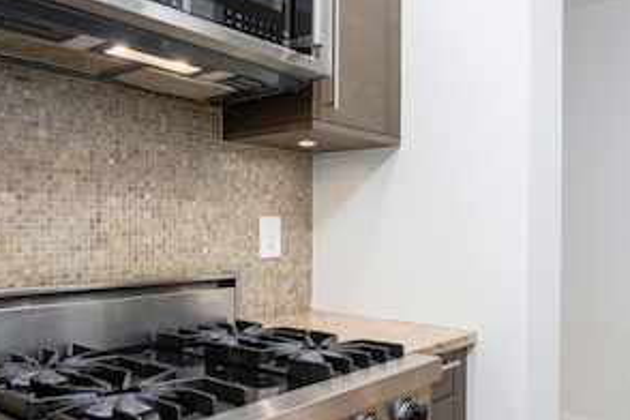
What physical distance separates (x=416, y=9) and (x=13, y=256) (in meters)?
1.30

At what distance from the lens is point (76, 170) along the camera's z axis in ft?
4.85

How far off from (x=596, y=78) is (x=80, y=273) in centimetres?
291

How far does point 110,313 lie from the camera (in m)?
1.48

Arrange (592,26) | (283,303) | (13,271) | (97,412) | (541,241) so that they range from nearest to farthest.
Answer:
(97,412), (13,271), (541,241), (283,303), (592,26)

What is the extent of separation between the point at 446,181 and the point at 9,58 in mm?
1147

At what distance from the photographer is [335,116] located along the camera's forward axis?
62.9 inches

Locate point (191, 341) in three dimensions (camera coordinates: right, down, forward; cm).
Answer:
(-29, 32, 145)

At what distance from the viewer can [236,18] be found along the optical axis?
1.31 m

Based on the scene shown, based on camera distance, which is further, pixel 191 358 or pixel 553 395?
pixel 553 395

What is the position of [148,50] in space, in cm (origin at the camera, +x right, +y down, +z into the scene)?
(-34, -33, 126)

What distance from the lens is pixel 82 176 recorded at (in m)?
1.49

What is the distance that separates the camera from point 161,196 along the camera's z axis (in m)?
1.66

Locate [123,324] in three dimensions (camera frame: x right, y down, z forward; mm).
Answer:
(-473, 291, 1509)

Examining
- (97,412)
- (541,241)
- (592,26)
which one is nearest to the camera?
(97,412)

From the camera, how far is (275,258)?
197 centimetres

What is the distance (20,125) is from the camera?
139cm

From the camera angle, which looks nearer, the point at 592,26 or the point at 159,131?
the point at 159,131

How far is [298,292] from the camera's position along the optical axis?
6.71 ft

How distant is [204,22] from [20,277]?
2.31 feet

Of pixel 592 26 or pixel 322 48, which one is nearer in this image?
pixel 322 48

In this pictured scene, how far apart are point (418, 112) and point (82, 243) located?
1.02 metres

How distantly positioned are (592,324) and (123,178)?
2.69 metres
